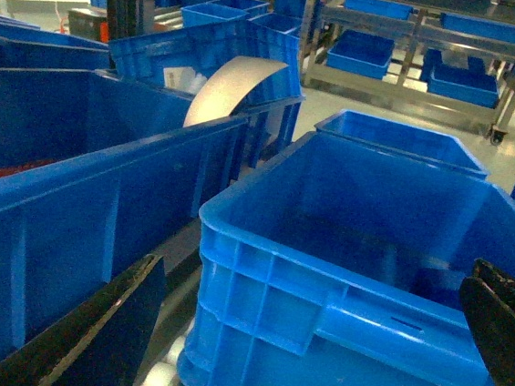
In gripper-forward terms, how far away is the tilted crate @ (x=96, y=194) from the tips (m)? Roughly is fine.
0.21
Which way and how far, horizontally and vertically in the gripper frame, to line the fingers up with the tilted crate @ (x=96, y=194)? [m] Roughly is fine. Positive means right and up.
(-0.18, -0.12)
